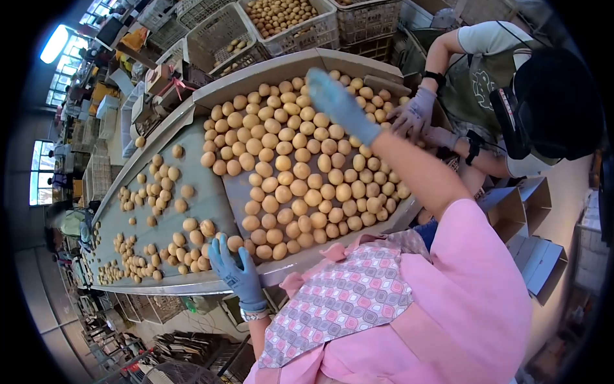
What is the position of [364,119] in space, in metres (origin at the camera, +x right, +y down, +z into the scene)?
(0.107, -0.136, 0.345)

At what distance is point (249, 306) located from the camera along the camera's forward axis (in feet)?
1.288

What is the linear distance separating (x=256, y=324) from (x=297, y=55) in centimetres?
72.2

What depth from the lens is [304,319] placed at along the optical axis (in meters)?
0.247

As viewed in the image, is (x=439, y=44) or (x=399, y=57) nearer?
(x=439, y=44)

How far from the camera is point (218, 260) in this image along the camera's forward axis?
0.416 m

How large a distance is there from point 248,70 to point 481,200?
56.11 inches

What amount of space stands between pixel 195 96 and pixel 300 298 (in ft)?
1.938

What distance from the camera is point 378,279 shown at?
9.23 inches

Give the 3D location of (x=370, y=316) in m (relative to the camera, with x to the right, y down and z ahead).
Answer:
(0.073, 0.145, 0.190)

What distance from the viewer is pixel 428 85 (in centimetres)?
43.7

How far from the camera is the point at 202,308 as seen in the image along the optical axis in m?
1.097

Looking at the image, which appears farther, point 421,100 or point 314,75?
point 421,100

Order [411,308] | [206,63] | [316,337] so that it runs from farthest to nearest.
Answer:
[206,63] → [316,337] → [411,308]

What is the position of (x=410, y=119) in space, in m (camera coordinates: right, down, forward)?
(0.298, -0.212, 0.494)

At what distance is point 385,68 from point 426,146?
0.280 meters

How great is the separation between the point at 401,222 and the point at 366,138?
266 millimetres

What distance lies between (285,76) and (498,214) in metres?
1.310

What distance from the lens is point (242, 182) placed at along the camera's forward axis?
561 mm

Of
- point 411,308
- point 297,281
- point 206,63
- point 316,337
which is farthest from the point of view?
point 206,63

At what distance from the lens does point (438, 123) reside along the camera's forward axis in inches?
26.33

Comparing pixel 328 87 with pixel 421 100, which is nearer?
pixel 328 87

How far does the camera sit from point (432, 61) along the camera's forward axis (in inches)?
15.46
